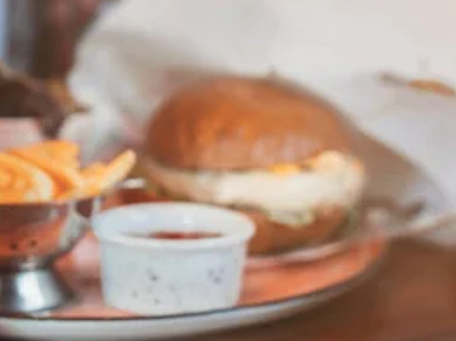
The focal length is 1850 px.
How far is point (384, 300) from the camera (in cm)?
88.3
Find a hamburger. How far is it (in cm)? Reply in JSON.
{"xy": [257, 158], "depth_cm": 94.4}
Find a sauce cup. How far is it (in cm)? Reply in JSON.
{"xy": [172, 257], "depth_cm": 82.4}
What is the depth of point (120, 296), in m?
0.839
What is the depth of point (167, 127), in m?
0.976
